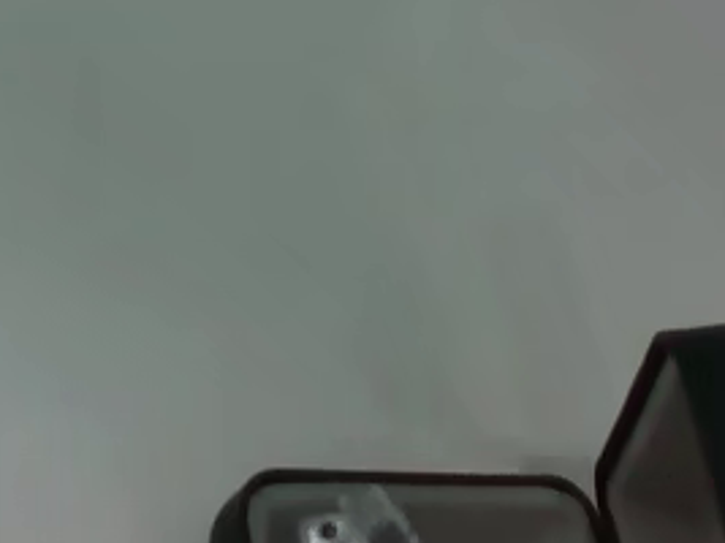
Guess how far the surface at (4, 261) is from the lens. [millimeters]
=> 254 millimeters
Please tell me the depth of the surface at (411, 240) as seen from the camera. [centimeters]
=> 29.5 centimeters
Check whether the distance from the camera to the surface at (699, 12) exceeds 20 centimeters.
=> yes
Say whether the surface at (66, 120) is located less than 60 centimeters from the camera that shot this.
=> yes
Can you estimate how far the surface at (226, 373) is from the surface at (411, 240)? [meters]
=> 0.048 meters
